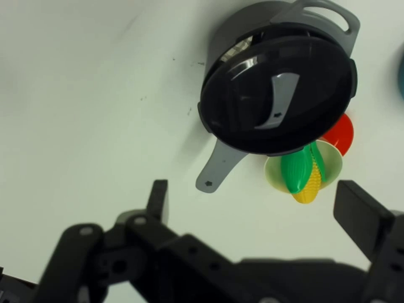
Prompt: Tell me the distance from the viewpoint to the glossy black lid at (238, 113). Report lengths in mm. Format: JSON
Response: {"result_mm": 245}

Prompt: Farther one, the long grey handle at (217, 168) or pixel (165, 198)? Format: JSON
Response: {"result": "long grey handle at (217, 168)"}

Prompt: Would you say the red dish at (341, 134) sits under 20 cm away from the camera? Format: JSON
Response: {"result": false}

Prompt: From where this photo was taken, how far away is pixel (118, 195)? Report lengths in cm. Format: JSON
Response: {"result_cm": 43.3}

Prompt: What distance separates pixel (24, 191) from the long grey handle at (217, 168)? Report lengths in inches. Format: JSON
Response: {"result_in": 11.9}

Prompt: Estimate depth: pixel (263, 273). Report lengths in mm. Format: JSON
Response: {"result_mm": 88}

